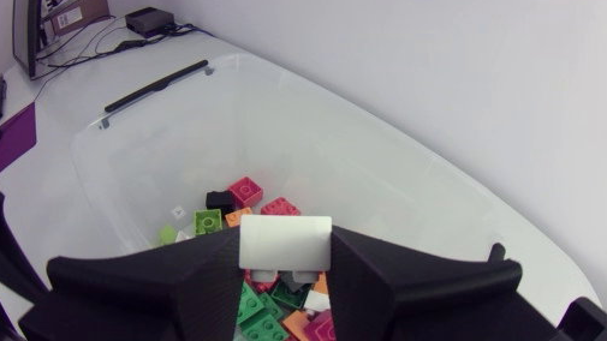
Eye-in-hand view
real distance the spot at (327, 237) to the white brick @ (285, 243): 1.5 cm
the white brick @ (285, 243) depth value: 9.1 cm
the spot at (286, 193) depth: 30.4 cm
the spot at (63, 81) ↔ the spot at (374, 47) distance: 82.8 cm
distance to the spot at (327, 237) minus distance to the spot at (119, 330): 6.2 cm
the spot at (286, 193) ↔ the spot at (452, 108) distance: 31.3 cm
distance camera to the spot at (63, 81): 53.0 cm
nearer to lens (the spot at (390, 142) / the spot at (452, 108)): the spot at (390, 142)
